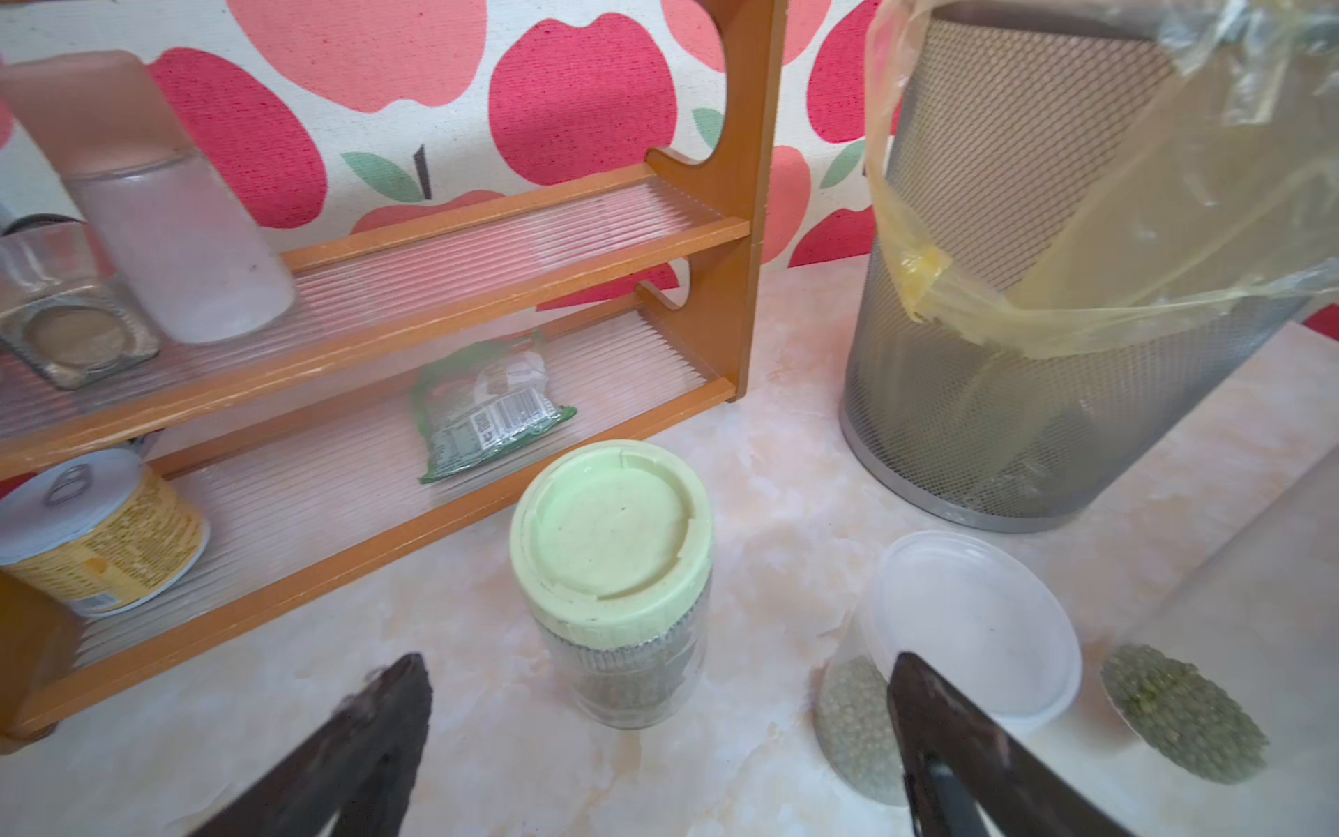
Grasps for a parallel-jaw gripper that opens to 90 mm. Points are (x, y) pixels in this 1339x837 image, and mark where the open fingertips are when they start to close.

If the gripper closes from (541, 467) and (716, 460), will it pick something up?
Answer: No

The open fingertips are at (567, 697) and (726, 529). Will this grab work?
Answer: Yes

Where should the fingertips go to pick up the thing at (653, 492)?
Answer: [[513, 595], [719, 545]]

